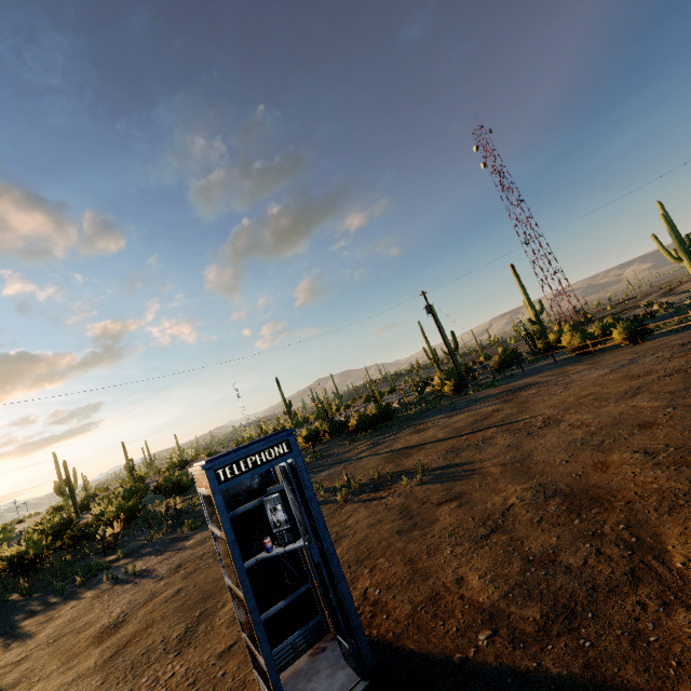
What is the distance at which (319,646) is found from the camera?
4.15 meters

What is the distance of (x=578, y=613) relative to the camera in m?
3.46

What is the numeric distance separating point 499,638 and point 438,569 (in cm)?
161

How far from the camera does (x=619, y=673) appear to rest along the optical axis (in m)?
2.78

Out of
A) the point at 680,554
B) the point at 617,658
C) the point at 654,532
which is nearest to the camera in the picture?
the point at 617,658

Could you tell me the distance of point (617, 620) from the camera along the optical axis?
10.6 feet

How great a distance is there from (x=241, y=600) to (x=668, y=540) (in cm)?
478

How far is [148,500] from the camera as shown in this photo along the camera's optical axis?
105ft

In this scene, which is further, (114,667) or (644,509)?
(114,667)

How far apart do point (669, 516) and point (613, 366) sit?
41.5 feet

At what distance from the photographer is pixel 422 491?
8461mm

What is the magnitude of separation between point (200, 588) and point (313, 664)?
5149mm

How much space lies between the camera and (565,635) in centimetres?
327

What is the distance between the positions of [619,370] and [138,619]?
1659 cm

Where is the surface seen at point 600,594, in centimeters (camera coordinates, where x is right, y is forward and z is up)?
(264, 358, -258)

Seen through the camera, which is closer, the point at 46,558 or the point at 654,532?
the point at 654,532

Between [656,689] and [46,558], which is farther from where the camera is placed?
[46,558]

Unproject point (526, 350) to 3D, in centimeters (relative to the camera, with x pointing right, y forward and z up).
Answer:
(2882, 5506, -77)

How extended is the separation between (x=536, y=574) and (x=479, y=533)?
145cm

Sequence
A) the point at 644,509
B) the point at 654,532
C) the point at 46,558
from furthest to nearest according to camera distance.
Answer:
the point at 46,558
the point at 644,509
the point at 654,532

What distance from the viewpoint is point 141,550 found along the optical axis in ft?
44.1

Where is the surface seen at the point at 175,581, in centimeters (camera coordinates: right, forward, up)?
(-431, 876, -598)

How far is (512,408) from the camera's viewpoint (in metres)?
14.2
